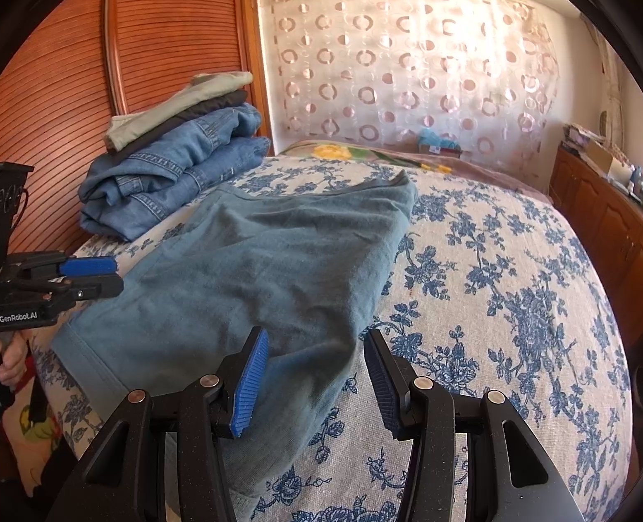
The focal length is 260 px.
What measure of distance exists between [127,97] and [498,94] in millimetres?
2101

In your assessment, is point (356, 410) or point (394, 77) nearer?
point (356, 410)

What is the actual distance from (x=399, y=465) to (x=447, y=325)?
0.303ft

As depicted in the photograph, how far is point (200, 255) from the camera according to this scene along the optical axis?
197 millimetres

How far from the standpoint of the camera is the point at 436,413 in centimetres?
6.1

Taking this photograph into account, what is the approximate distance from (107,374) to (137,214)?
0.20 m

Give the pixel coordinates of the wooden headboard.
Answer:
[61,89]

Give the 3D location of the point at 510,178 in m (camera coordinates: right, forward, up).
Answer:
(0.984, 1.010, 0.436)

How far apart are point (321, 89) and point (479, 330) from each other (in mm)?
2135

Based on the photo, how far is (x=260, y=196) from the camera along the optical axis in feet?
0.93

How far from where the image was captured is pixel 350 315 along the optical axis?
134 millimetres

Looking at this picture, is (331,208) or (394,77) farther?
(394,77)

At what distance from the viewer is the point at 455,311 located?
0.505 feet

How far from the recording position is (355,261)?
16.5 centimetres

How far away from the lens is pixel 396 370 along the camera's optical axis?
86 millimetres

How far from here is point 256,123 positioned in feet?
1.12

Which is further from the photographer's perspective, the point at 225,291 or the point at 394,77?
the point at 394,77

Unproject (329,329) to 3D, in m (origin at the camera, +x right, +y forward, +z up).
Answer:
(0.004, 0.132, -0.036)
